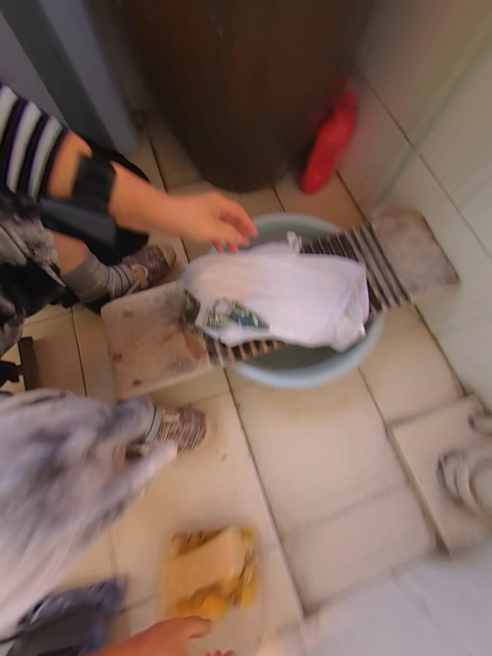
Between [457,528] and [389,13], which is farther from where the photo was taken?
[457,528]

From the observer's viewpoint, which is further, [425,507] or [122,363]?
[425,507]

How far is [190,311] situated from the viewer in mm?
446

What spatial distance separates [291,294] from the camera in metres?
0.45

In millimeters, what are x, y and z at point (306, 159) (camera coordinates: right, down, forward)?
(158, -438, 662)

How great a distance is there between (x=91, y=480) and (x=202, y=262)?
1.067ft

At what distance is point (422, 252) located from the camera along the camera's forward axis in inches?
20.08

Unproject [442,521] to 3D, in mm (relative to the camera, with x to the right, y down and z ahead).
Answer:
(385, 380, 501)

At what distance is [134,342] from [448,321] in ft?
2.18

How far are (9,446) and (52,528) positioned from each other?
5.1 centimetres

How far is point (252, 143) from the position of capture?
2.139 ft

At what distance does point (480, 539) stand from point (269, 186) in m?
0.92

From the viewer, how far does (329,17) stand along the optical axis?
392 millimetres

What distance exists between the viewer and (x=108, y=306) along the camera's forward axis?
47.7 cm

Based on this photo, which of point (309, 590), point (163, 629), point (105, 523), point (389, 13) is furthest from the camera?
point (309, 590)

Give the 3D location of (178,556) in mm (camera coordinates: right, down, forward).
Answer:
(-115, 389, 434)

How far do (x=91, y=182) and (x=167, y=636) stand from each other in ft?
1.80

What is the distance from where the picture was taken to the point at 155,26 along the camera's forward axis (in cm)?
43.3

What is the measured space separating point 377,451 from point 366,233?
1.496 feet

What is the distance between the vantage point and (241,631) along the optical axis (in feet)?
1.51

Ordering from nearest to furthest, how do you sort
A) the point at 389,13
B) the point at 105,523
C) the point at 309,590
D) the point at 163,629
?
the point at 105,523 < the point at 163,629 < the point at 389,13 < the point at 309,590

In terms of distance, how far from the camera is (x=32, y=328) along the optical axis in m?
0.59
